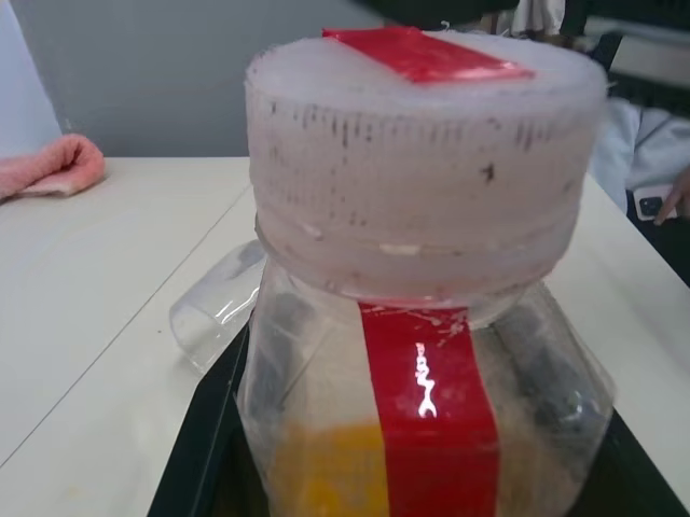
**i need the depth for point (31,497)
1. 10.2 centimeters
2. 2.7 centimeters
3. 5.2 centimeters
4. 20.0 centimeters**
4

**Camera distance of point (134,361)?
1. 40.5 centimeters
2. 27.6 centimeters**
2

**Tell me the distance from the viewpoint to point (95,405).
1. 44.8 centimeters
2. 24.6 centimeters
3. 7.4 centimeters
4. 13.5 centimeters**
2

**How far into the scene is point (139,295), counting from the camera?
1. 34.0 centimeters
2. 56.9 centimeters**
1

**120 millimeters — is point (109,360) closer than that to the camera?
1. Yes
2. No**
2

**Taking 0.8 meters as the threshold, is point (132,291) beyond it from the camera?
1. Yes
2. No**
2

